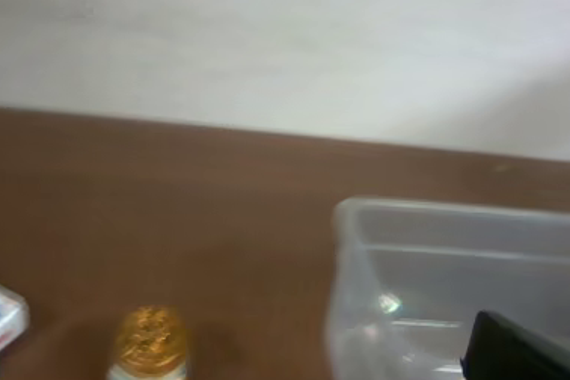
The horizontal direction the small gold-lidded jar @ (148,371) must move in the image to reach the container @ (439,263) is right.
Horizontally in the image, the container @ (439,263) is, relative to the gold lid @ (151,337), to the right.
The way the small gold-lidded jar @ (148,371) must go, vertically in the frame, to land at the container @ (439,263) is up.
Considering only the image's vertical axis, the way the gold lid @ (151,337) lies from the container @ (439,263) is down.
